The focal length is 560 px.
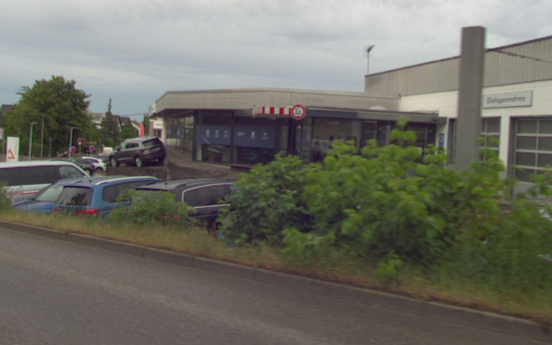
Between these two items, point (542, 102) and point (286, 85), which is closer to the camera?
point (542, 102)

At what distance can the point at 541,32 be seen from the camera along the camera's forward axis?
60.9ft

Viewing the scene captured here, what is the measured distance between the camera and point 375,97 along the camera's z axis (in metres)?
28.3

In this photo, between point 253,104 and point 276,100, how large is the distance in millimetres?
1266

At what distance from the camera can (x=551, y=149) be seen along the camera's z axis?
18961mm

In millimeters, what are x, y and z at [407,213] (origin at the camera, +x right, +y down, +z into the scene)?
(1452, 435, 6279)

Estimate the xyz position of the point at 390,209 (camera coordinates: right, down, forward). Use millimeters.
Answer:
(1219, 377, 6083)

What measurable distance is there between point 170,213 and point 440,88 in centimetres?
1865

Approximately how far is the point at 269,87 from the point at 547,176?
21210 mm

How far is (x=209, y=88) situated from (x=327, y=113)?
30.3 feet

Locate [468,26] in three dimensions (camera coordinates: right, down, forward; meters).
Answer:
(2.31, -1.70, 6.71)

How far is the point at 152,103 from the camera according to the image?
160ft

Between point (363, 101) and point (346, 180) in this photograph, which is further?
point (363, 101)

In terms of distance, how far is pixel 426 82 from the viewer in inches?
1022

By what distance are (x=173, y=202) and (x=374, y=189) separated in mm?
4093

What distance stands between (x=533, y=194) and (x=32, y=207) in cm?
994

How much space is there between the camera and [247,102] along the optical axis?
27.9 m

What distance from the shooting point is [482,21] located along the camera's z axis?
661 centimetres

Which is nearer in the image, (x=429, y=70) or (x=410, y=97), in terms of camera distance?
(x=429, y=70)

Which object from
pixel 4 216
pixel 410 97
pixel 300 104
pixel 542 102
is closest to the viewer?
pixel 4 216

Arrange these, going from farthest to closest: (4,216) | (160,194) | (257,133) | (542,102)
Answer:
(257,133), (542,102), (4,216), (160,194)

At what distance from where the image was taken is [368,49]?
32.6 m

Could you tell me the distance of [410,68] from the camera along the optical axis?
90.0ft
